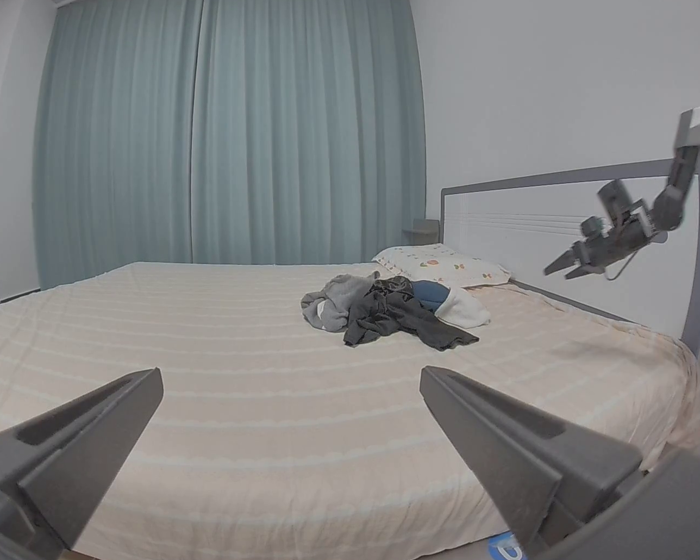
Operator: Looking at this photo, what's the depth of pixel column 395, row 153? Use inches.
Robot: 76.3 in
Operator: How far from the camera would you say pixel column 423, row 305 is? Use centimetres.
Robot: 87.9 cm
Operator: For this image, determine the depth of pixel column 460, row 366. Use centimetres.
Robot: 58.4 cm
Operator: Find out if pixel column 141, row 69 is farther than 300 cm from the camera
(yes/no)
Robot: No
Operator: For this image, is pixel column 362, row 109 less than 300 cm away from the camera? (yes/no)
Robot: Yes
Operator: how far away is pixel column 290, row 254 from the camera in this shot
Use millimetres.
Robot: 1906 mm
